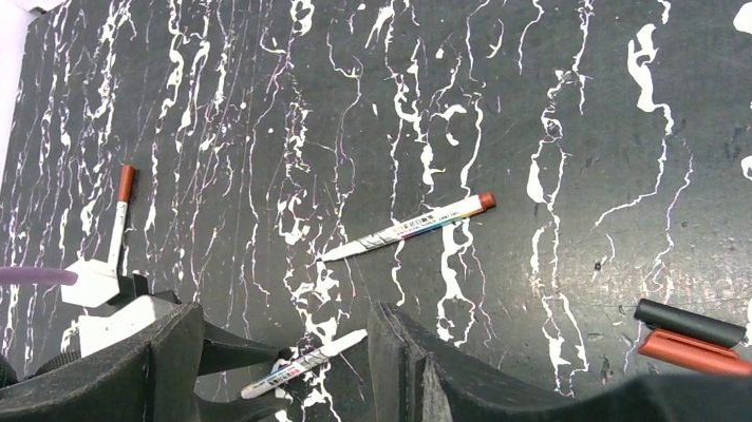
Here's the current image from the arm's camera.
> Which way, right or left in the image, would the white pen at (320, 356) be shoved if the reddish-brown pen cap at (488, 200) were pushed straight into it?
Left
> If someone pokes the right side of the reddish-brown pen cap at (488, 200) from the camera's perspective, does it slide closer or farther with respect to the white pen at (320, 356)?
Closer
